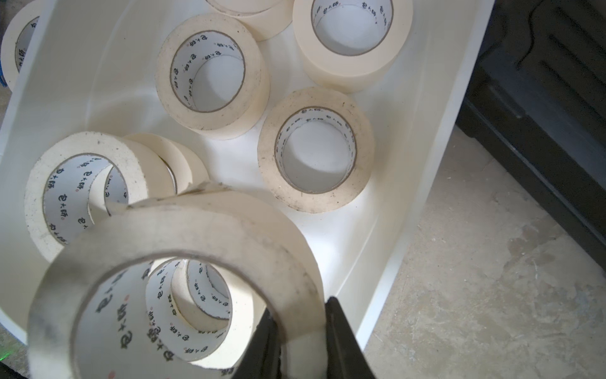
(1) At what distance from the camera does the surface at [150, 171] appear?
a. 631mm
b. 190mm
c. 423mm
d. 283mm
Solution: b. 190mm
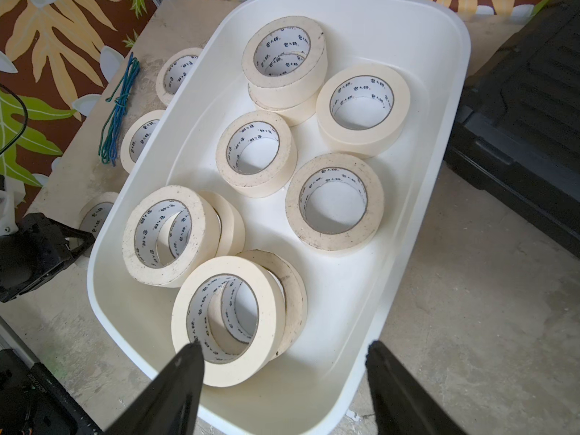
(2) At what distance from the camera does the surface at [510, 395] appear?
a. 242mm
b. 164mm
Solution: a. 242mm
